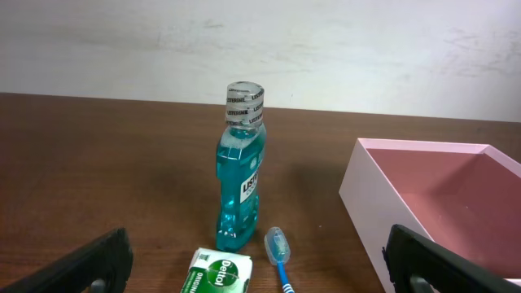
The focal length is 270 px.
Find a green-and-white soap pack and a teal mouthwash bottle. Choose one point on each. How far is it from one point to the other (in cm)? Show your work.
Green-and-white soap pack: pixel (220, 272), depth ≈ 22.9 cm
Teal mouthwash bottle: pixel (242, 138), depth ≈ 22.5 cm
Offset in the image plane ≈ 11.8 cm
Depth offset = 22.9 - 22.5 = 0.4 cm
Total distance = sqrt(offset in the image plane^2 + depth offset^2) = sqrt(11.8^2 + 0.4^2) = 11.8 cm
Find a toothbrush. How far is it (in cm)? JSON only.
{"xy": [275, 242], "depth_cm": 27.6}
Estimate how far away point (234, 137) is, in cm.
22.4
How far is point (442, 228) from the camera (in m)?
0.344
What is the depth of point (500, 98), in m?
0.665
